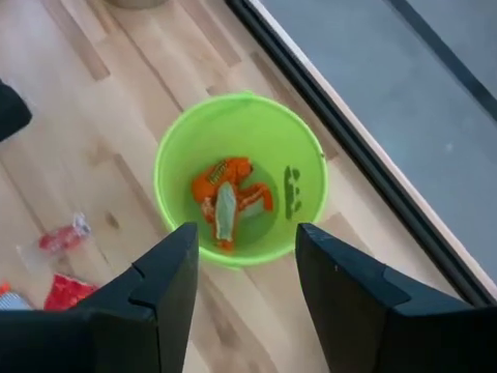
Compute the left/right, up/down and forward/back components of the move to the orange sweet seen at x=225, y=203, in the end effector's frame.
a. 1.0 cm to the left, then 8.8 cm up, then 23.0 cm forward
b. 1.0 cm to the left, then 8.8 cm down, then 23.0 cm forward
b. 1.0 cm to the left, then 8.8 cm down, then 23.0 cm forward
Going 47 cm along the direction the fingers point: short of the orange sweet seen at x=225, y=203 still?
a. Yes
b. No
b. No
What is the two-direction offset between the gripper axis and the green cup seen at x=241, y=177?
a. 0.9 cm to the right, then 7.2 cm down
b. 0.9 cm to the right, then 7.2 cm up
a. 0.9 cm to the right, then 7.2 cm down
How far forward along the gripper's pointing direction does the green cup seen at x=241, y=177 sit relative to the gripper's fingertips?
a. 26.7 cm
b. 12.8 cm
a. 26.7 cm
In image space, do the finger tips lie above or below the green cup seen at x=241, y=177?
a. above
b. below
b. below
